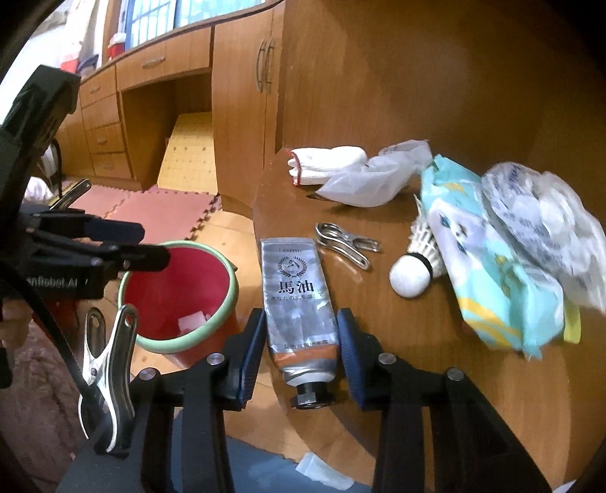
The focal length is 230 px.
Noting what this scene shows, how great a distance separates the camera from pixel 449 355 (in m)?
0.11

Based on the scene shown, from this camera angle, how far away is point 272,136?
543mm

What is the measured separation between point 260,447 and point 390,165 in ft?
1.80

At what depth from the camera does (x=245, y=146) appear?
63.9 cm

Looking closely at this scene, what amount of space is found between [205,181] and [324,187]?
39.69 inches

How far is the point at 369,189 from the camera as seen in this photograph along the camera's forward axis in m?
0.17

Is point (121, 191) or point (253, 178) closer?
point (253, 178)

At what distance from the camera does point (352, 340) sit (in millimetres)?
96

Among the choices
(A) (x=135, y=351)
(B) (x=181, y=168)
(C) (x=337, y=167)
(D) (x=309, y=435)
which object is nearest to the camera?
(C) (x=337, y=167)

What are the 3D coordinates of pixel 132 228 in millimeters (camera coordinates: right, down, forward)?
(-144, -22, 158)

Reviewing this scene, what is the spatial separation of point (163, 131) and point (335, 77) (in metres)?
1.22

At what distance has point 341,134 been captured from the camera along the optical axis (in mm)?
286

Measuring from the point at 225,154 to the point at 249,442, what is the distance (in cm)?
84.3

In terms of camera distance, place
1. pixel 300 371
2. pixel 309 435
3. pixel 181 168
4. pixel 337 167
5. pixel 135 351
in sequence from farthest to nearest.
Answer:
1. pixel 181 168
2. pixel 135 351
3. pixel 309 435
4. pixel 337 167
5. pixel 300 371

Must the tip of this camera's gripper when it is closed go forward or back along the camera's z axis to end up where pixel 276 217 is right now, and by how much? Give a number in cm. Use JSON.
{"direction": "forward", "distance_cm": 6.6}

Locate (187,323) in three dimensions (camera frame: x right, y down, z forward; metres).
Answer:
(-0.305, 0.184, 0.546)

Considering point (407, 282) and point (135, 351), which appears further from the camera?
point (135, 351)

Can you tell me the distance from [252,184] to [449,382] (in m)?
0.74

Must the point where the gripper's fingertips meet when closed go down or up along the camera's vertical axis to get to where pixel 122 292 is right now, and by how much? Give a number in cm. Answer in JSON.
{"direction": "down", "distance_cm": 3.6}

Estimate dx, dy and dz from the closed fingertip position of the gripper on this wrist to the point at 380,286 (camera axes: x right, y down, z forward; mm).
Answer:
(50, -15, 19)

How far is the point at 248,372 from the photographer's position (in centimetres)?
8.0

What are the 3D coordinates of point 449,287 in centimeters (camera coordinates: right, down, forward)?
(11.0, 2.5, 15.0)

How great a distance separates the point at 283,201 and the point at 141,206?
107.5cm

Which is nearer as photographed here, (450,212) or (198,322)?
(450,212)

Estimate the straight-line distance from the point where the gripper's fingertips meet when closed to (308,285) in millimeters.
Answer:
19

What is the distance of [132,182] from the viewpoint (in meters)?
1.00

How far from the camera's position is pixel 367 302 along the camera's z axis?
0.455ft
